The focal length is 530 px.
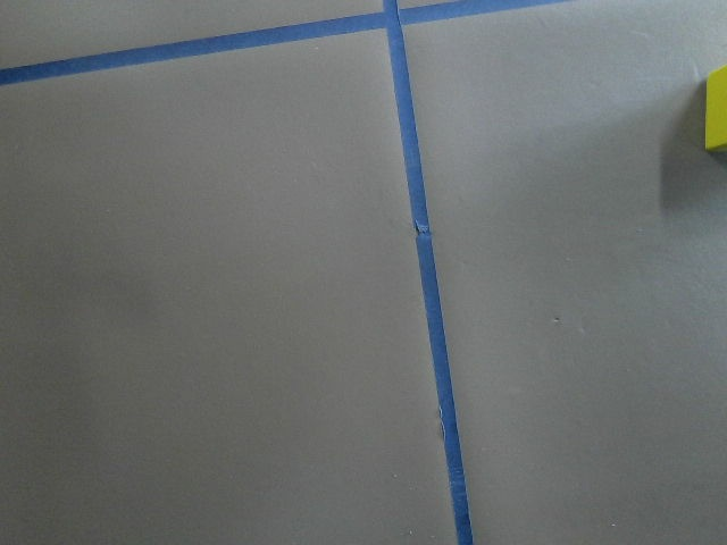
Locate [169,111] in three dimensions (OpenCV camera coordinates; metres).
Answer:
(-0.123, -0.104, 0.335)

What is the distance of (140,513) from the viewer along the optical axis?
0.344m

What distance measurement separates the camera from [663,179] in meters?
0.336

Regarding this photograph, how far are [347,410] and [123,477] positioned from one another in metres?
0.152

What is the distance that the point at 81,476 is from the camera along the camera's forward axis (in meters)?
0.343

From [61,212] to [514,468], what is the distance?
33.4 centimetres

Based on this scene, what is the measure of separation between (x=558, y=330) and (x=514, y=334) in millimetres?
29

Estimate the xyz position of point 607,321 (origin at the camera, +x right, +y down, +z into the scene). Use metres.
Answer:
(0.156, 0.030, 0.339)

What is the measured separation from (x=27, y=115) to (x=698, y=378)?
1.516ft

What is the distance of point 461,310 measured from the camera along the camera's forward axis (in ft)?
1.114

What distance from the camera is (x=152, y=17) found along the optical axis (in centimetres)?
33.3

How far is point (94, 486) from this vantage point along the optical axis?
34.3 centimetres

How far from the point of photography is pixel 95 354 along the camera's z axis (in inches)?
13.41

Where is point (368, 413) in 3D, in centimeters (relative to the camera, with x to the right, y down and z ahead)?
(0.3, 8.9, 34.2)

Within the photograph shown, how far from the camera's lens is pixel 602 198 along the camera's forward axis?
13.26 inches

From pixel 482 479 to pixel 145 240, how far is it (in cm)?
26.6

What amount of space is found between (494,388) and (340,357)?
102 mm

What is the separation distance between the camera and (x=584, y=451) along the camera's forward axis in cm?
34.2
